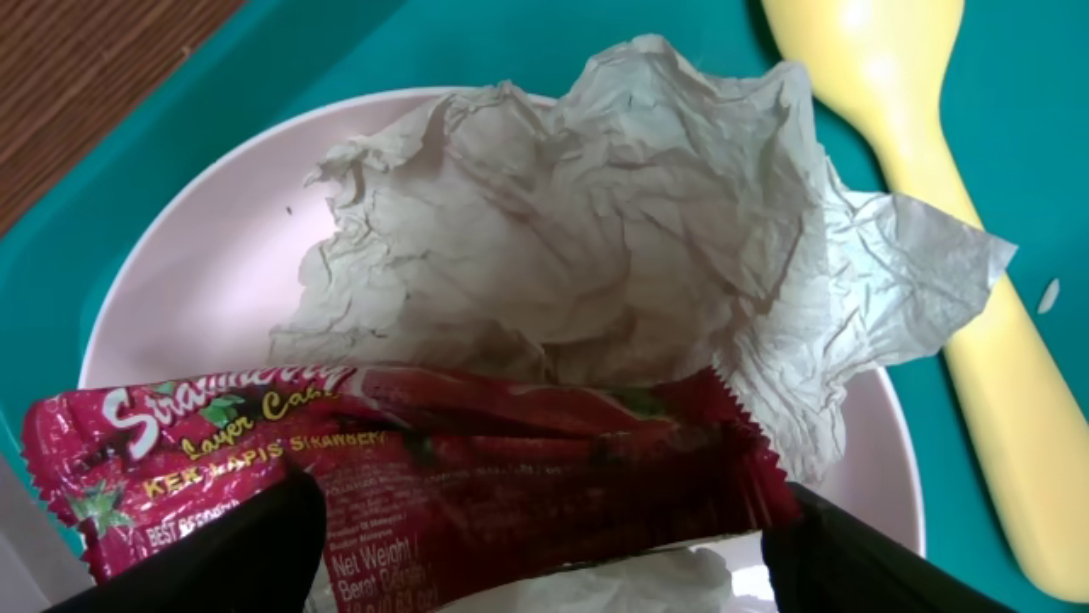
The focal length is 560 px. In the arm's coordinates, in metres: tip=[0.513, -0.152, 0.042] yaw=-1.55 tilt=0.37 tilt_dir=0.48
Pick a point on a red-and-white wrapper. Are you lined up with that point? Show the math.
Red-and-white wrapper: at (427, 460)
Spot straight below the gripper: (540, 503)
Error right in the image: about -0.020 m
Error up in the image: about 0.007 m
Image right, in the arm's axes = (cos(yaw), sin(yaw)) = (cos(-1.55), sin(-1.55)) = (0.021, -1.000)
Image up, in the arm's axes = (-sin(yaw), cos(yaw)) = (1.000, 0.021)
Move = error right * image right + error up * image up = -0.020 * (0.021, -1.000) + 0.007 * (1.000, 0.021) = (0.007, 0.020) m
Goal = tip + move = (0.513, -0.152) + (0.007, 0.020) = (0.520, -0.132) m
Length of the move = sqrt(0.007^2 + 0.020^2) = 0.021 m
Lined up (within 0.02 m)? 0.021 >= 0.02, so no
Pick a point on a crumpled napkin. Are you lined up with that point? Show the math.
Crumpled napkin: at (596, 223)
Spot straight below the gripper: (540, 503)
Error right in the image: about 0.008 m
Error up in the image: about 0.049 m
Image right, in the arm's axes = (cos(yaw), sin(yaw)) = (cos(-1.55), sin(-1.55)) = (0.021, -1.000)
Image up, in the arm's axes = (-sin(yaw), cos(yaw)) = (1.000, 0.021)
Move = error right * image right + error up * image up = 0.008 * (0.021, -1.000) + 0.049 * (1.000, 0.021) = (0.049, -0.007) m
Goal = tip + move = (0.513, -0.152) + (0.049, -0.007) = (0.562, -0.159) m
Length of the move = sqrt(0.049^2 + (-0.007)^2) = 0.049 m
Lined up (within 0.02 m)? 0.049 >= 0.02, so no
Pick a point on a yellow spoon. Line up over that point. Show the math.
Yellow spoon: at (1001, 389)
Spot straight below the gripper: (540, 503)
Error right in the image: about 0.089 m
Error up in the image: about 0.016 m
Image right, in the arm's axes = (cos(yaw), sin(yaw)) = (cos(-1.55), sin(-1.55)) = (0.021, -1.000)
Image up, in the arm's axes = (-sin(yaw), cos(yaw)) = (1.000, 0.021)
Move = error right * image right + error up * image up = 0.089 * (0.021, -1.000) + 0.016 * (1.000, 0.021) = (0.018, -0.089) m
Goal = tip + move = (0.513, -0.152) + (0.018, -0.089) = (0.531, -0.241) m
Length of the move = sqrt(0.018^2 + (-0.089)^2) = 0.091 m
Lined up to begin with (within 0.02 m)? 0.091 >= 0.02, so no
